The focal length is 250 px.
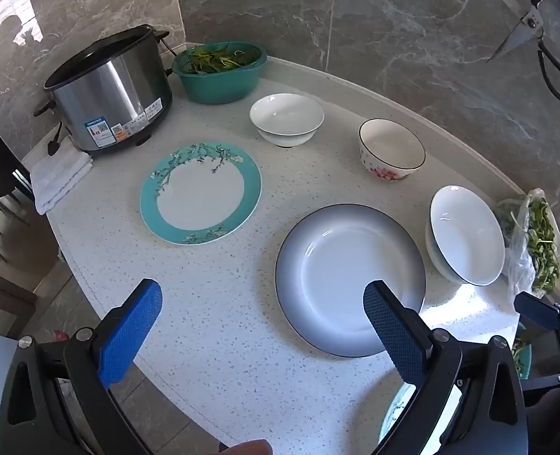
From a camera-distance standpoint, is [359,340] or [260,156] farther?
[260,156]

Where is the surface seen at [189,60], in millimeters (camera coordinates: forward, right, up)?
(516, -240, 453)

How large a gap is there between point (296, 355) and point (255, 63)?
0.58 m

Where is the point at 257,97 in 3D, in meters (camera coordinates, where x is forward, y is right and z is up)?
(0.552, -0.053, 0.328)

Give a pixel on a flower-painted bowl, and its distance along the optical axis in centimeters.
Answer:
(392, 148), 44.1 centimeters

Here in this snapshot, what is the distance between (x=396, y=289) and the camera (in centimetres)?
33.6

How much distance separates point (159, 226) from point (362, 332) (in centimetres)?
35.4

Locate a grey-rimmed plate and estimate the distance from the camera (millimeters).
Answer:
[349, 276], 348 millimeters

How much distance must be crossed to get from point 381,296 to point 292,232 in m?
0.27

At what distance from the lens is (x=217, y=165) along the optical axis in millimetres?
438

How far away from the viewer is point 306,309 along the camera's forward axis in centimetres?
31.9

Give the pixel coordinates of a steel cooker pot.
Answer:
(110, 92)

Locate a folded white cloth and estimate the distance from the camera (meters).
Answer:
[58,178], 0.398 meters

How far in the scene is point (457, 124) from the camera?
0.38 m

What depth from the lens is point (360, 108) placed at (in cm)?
51.1

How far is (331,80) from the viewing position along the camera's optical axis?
19.61 inches

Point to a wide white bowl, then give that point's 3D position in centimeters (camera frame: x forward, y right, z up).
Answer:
(467, 233), at (35.9, 35.1, -1.4)

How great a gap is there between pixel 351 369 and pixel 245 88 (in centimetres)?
60.4

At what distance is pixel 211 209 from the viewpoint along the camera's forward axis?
1.299 feet

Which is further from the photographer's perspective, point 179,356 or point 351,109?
point 351,109

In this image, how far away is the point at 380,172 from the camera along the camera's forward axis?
0.39 m
